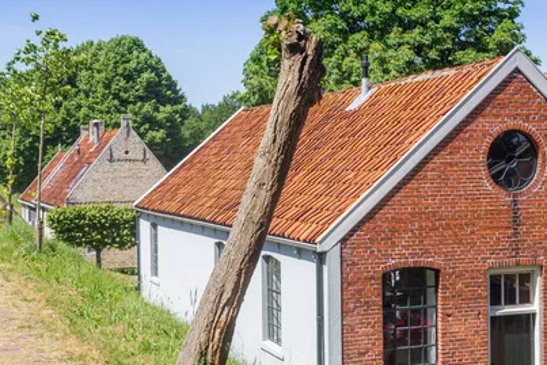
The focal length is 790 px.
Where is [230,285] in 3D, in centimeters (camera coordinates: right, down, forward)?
(-62, 146, 1124)

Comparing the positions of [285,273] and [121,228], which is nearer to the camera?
[285,273]

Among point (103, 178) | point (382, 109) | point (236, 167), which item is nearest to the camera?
point (382, 109)

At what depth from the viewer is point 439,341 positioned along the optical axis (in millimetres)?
13077

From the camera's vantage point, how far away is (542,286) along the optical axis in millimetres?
13657

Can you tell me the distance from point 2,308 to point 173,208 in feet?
18.1

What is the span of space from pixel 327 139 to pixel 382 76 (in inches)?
540

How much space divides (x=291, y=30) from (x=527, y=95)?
5072 mm

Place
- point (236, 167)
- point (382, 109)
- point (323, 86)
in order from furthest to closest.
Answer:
point (323, 86) → point (236, 167) → point (382, 109)

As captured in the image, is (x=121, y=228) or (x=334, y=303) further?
(x=121, y=228)

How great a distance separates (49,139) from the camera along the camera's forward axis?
60575 mm

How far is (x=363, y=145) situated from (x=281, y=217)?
2027 millimetres

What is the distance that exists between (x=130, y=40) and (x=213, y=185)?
4386 cm

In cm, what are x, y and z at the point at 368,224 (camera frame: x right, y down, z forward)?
(149, 66, 1257)

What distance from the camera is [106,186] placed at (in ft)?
132

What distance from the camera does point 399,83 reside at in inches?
625

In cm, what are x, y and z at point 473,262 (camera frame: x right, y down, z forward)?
(329, 132, 1326)

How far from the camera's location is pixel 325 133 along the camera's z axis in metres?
16.4

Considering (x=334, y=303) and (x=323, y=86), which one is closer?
(x=334, y=303)

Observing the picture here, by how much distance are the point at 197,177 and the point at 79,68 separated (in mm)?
4148

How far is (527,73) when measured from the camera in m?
13.5

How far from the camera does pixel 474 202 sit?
13.3 metres

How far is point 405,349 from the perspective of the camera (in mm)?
13037
